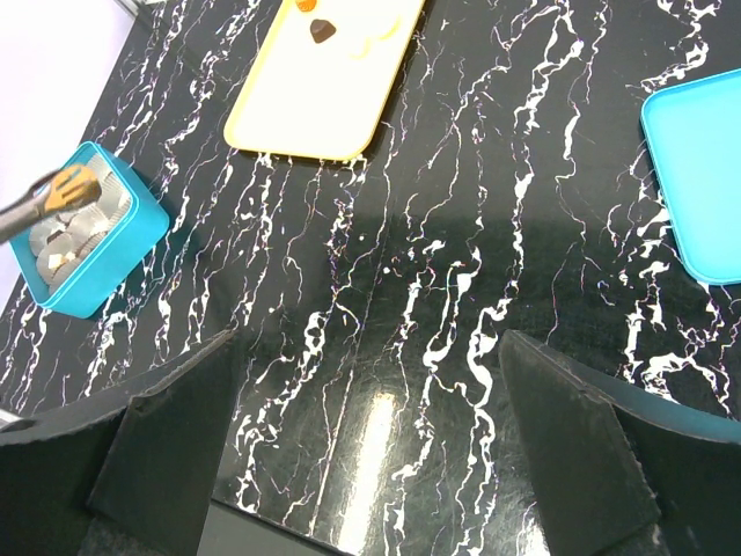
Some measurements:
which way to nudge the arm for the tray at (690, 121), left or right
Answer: right
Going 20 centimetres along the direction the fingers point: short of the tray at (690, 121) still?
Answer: Yes.
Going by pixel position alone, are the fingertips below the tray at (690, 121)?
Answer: Yes.
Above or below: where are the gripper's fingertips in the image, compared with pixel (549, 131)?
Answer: Below.
